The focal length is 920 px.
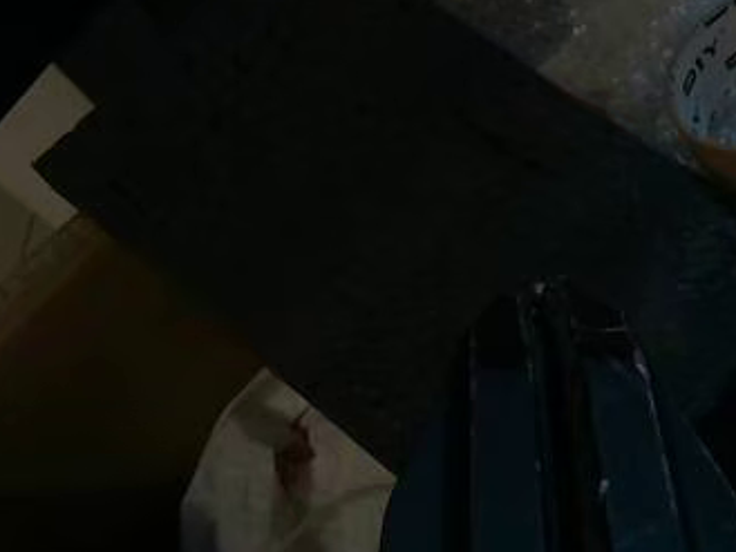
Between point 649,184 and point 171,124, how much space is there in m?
0.165

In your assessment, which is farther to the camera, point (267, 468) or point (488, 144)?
point (267, 468)

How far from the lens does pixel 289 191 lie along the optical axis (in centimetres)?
30.7

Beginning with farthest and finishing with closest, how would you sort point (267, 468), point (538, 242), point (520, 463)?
point (267, 468) > point (538, 242) > point (520, 463)

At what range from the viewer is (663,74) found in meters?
0.318

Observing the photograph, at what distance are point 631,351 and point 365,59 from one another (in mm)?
247

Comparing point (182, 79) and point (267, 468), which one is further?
point (267, 468)

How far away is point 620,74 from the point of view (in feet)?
1.064

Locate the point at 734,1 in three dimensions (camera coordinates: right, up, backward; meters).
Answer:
(0.125, 0.094, -0.296)

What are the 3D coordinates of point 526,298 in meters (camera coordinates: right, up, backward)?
(0.018, -0.002, -0.101)

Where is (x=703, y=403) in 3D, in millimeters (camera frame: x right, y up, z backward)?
(94, -36, -252)

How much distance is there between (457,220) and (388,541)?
0.215 meters

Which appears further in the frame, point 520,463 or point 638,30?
point 638,30

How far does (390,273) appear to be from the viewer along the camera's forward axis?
287 millimetres

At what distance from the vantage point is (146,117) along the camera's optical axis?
1.086 feet

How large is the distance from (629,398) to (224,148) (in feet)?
0.831

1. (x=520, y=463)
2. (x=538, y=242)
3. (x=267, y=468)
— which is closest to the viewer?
(x=520, y=463)

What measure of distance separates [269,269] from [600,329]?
0.702ft

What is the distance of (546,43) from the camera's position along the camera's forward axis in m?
0.342

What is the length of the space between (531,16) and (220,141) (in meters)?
0.129

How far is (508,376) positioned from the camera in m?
0.087

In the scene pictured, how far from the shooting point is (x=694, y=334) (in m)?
0.260

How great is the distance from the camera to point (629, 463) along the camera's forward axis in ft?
0.251
